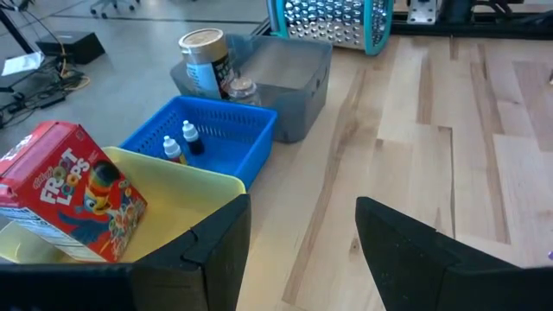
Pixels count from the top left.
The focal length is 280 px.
Sideways adjustment for the red cereal box at column 70, row 198? Tell me briefly. Answer: Around 7.1 inches to the left.
On which side, left or right, of the fingers is the yellow tray at column 185, row 191? Tell me briefly. Answer: Left.
